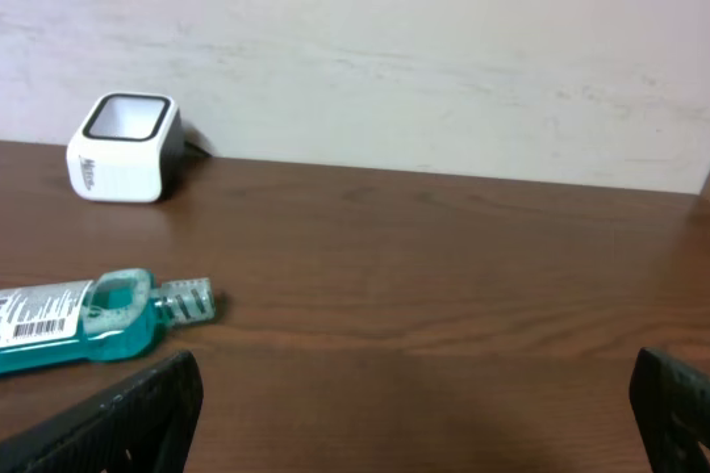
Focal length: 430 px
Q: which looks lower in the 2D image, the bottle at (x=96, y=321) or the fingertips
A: the fingertips
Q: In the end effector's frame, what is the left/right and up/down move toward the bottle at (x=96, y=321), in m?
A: left 0.195 m, then down 0.086 m
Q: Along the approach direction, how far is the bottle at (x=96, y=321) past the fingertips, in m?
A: 0.142 m
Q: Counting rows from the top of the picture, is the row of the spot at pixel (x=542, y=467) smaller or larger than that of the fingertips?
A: larger
